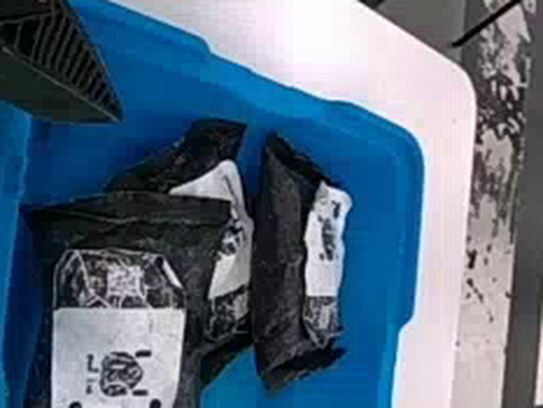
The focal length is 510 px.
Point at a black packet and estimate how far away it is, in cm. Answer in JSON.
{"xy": [127, 243], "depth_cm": 23.3}
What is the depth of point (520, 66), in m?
2.10
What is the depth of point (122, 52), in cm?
21.5
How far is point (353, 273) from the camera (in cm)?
33.5
